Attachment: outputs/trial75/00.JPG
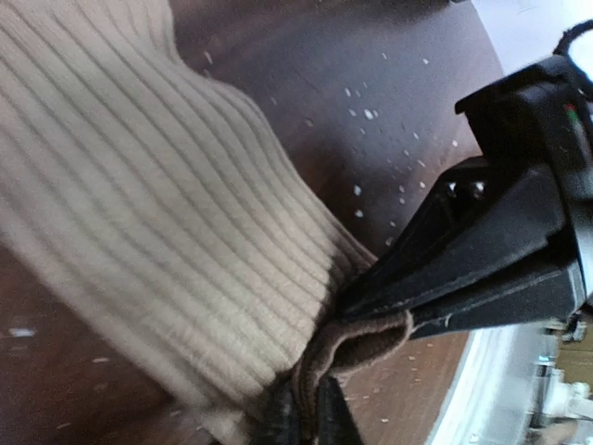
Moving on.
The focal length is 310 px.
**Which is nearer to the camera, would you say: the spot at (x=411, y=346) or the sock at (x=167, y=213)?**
The sock at (x=167, y=213) is nearer the lens.

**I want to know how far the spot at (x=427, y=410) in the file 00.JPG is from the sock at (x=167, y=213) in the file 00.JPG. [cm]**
I get 19.1 centimeters.

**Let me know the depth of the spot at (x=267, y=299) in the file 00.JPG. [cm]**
Around 9.5 centimeters.

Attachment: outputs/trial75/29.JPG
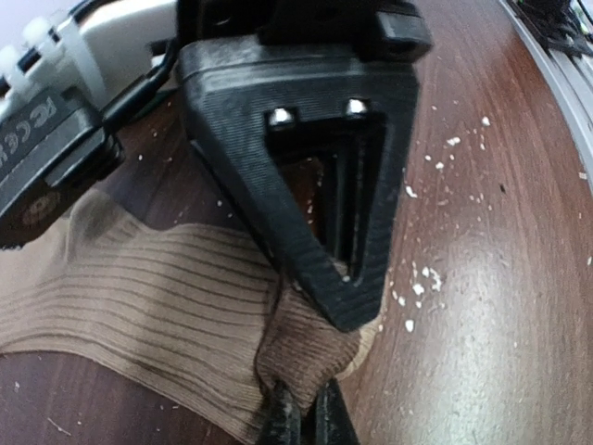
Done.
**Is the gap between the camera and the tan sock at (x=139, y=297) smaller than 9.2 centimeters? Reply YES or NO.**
NO

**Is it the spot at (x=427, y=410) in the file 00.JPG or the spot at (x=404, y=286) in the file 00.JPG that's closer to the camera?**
The spot at (x=404, y=286) in the file 00.JPG is closer.

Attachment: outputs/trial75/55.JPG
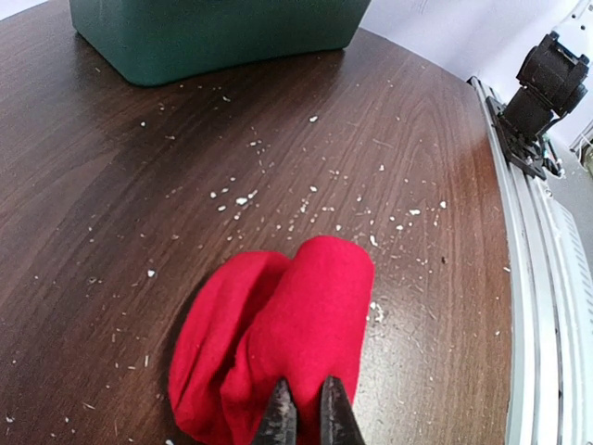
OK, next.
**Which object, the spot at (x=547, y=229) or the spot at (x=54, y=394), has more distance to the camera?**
The spot at (x=547, y=229), by depth.

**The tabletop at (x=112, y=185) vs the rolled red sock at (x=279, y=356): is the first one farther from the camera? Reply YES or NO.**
YES

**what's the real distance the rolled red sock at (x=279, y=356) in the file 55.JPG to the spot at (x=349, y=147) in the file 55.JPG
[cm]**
About 16.7 centimeters apart.

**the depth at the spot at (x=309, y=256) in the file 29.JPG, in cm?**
I'd say 7.7 centimeters.

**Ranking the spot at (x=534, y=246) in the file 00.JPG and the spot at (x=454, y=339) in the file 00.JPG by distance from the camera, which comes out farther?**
The spot at (x=454, y=339) in the file 00.JPG, it's more distant.

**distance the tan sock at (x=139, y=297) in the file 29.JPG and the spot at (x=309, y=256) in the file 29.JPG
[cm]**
Straight line: 9.2 centimeters.

